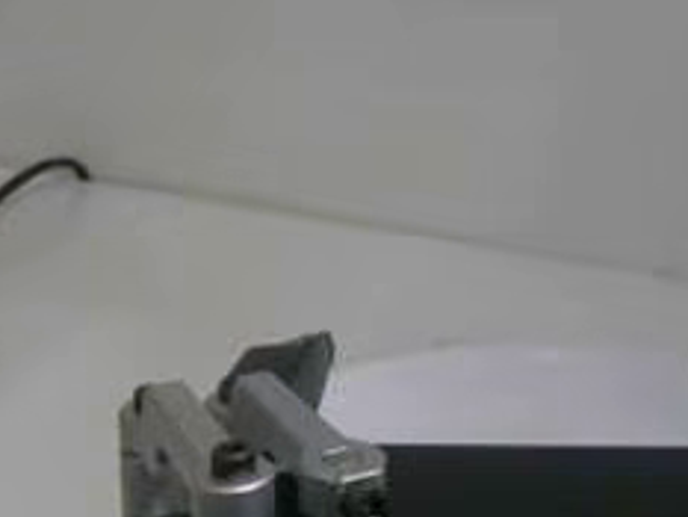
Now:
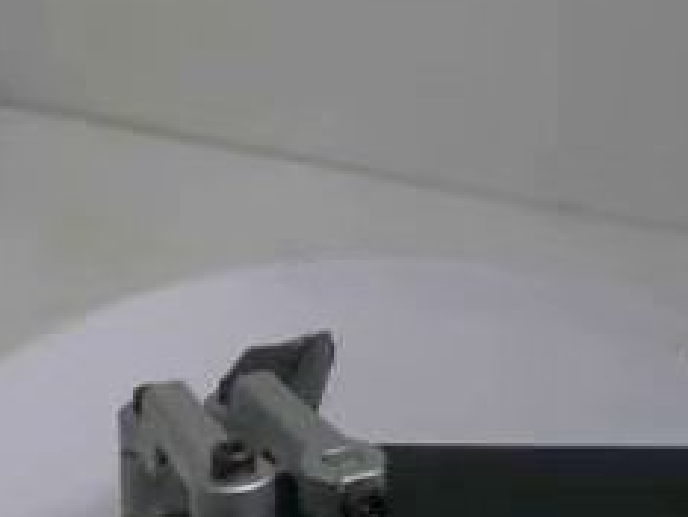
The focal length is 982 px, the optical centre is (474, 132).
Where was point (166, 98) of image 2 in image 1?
[263, 172]
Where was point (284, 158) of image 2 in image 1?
[382, 226]
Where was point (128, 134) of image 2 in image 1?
[227, 208]
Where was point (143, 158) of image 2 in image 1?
[245, 233]
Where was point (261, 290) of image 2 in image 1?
[386, 378]
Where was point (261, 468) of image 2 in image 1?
on the gripper
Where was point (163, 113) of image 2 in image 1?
[260, 186]
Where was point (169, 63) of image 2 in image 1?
[265, 137]
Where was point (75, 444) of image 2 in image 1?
out of view
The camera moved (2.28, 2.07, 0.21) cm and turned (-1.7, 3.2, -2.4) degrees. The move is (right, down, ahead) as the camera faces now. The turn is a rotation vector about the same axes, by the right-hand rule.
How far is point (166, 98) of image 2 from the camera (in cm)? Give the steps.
Match in image 1: (263, 172)
Lens distortion: small
With the camera's turn undone = (263, 172) rotated by (1.7, -3.2, 2.4) degrees = (204, 133)
Shift in x = 204 − 166 = 38 px
Pixels from centre = 204 − 474 = -270 px
Depth = (focal length × move right − pixels from centre × move ahead) ÷ shift = (982 × 2.28 − (-270) × 0.21) ÷ 38 = (2238.96 − (-56.7)) ÷ 38 = 2295.66 ÷ 38 = 60.4 cm
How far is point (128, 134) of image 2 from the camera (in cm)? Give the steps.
Match in image 1: (227, 208)
Lens distortion: small
With the camera's turn undone = (227, 208) rotated by (1.7, -3.2, 2.4) degrees = (166, 168)
Shift in x = 166 − 128 = 38 px
Pixels from centre = 166 − 474 = -308 px
Depth = (focal length × move right − pixels from centre × move ahead) ÷ shift = (982 × 2.28 − (-308) × 0.21) ÷ 38 = (2238.96 − (-64.68)) ÷ 38 = 2303.64 ÷ 38 = 60.6 cm
